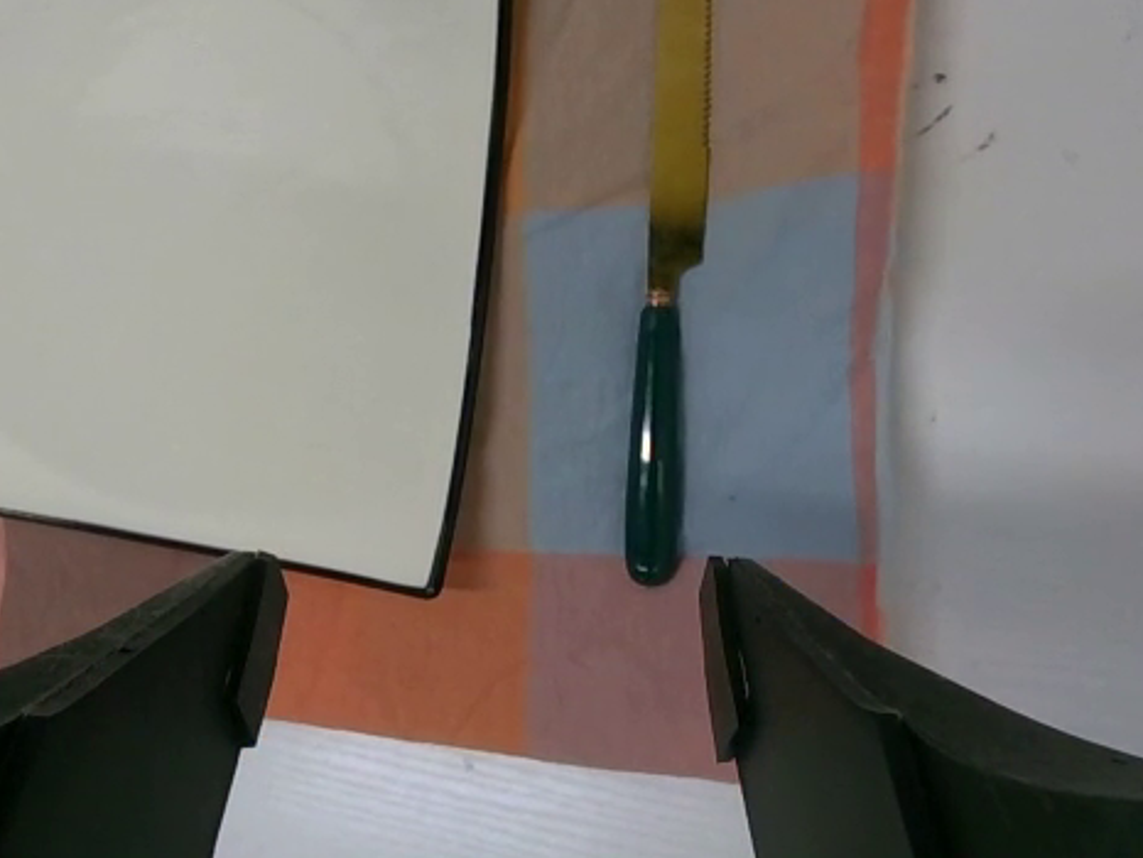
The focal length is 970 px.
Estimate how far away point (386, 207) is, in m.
0.30
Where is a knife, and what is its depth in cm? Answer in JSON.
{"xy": [680, 128], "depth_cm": 26.7}
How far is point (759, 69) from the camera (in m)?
0.26
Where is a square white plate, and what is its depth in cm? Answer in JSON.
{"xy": [221, 148], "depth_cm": 31.2}
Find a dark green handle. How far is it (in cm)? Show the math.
Location: (653, 516)
Edge pixels: (654, 305), (654, 584)
Size in pixels = 584 - 305 = 279 px
Real size ≈ 8.1 cm
Depth = focal length · real size / size in pixels = 970 · 8.1 / 279 = 28.2 cm
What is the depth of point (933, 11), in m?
0.26
